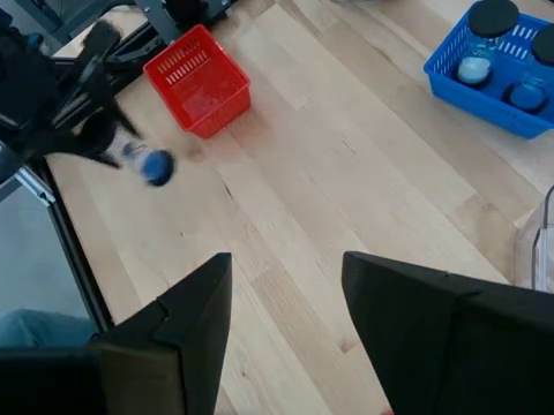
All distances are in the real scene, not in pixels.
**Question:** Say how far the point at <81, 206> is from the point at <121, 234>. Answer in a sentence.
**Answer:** The point at <81, 206> and the point at <121, 234> are 0.096 meters apart.

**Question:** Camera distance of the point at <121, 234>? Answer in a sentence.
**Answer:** The z-distance from the camera to the point at <121, 234> is 0.540 meters.

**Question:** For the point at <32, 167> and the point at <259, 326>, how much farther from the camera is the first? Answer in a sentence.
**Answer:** Relative to the camera, the point at <32, 167> is deeper than the point at <259, 326> by 0.168 meters.

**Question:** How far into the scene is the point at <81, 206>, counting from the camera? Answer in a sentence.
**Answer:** From where the picture was taken, the point at <81, 206> is about 0.574 meters away.

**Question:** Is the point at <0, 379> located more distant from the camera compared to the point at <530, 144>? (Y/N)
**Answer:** N.

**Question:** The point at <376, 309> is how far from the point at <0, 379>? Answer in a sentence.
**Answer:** The estimated distance from the point at <376, 309> to the point at <0, 379> is 0.071 meters.

